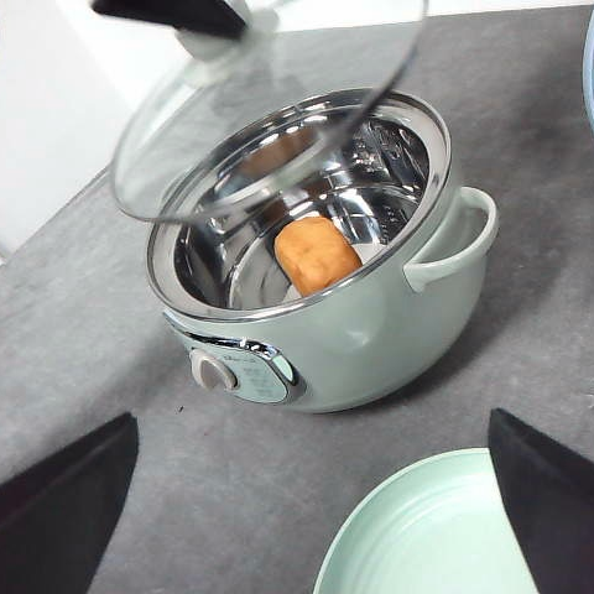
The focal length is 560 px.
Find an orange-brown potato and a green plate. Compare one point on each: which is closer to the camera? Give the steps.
Orange-brown potato: at (316, 254), depth ≈ 41.0 cm
Green plate: at (431, 532), depth ≈ 34.0 cm
Comparison: 34.0 < 41.0
Closer: green plate
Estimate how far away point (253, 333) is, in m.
0.346
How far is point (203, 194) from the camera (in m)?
0.479
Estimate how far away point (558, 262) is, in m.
0.437
